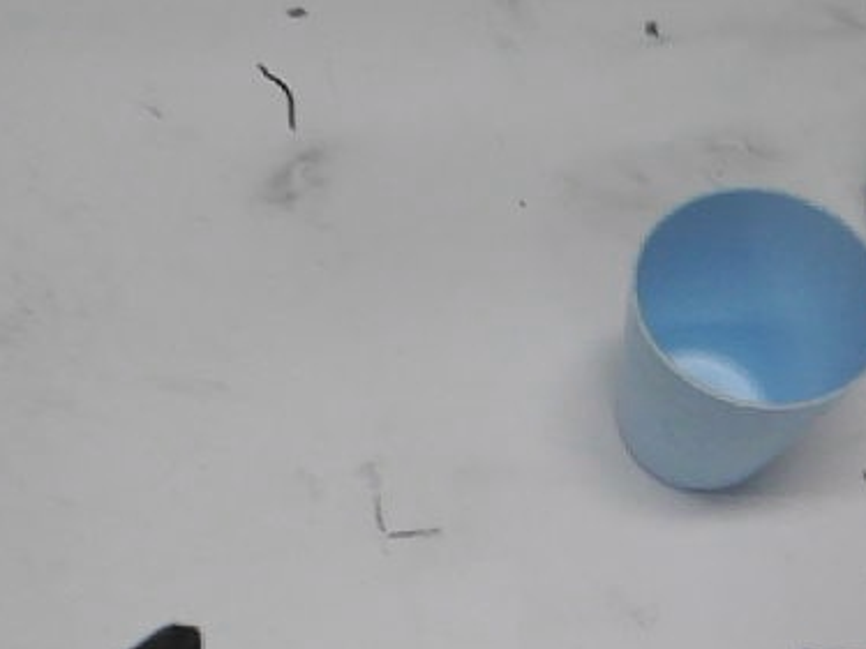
the cup at x=753, y=296 how wide
Roughly is fine.
Answer:
About 9 centimetres.
the depth at the cup at x=753, y=296? Roughly is fine.
Answer:
About 37 centimetres.
